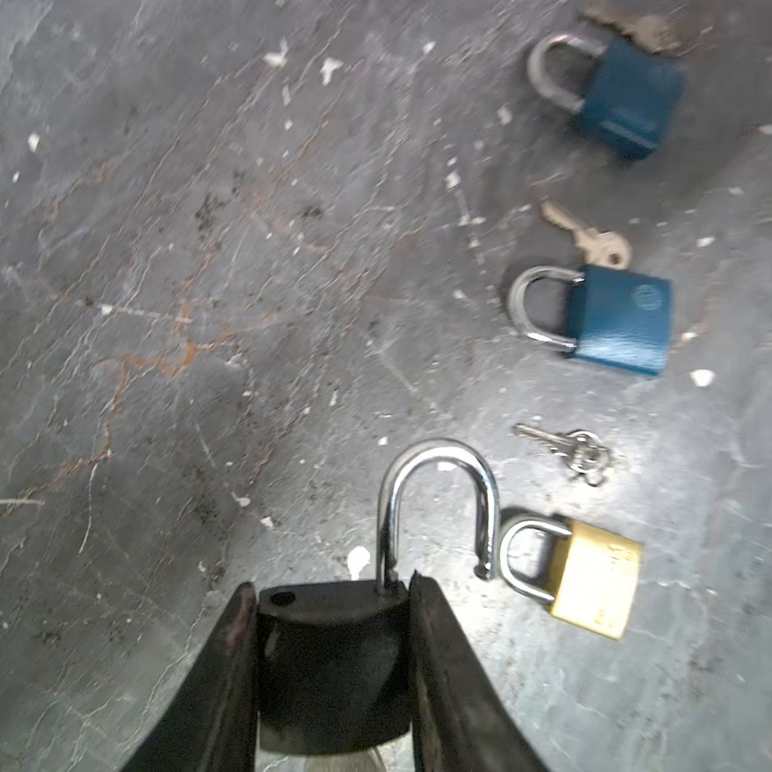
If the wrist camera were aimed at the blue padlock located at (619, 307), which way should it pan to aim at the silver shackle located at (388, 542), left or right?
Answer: left
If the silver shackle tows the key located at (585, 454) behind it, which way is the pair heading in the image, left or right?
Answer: left
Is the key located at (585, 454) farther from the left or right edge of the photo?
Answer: left
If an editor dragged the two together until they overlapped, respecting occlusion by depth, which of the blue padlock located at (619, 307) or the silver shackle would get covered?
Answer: the blue padlock
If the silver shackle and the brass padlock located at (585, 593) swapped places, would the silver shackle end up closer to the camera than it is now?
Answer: no
